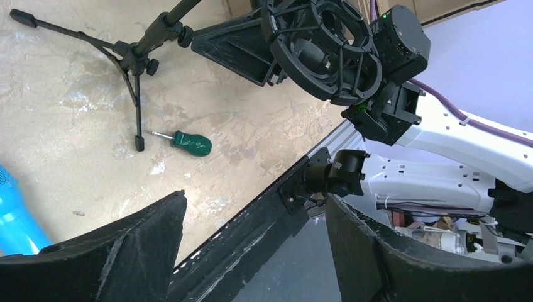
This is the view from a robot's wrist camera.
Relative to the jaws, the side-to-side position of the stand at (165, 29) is 9.2 cm to the left.
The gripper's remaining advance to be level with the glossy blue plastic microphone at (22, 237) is 3.3 cm.
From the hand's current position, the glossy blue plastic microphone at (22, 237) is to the left.
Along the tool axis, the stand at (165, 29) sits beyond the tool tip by 17.9 cm.
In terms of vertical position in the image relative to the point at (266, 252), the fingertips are further up.
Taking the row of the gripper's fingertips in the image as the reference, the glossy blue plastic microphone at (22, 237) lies below it.
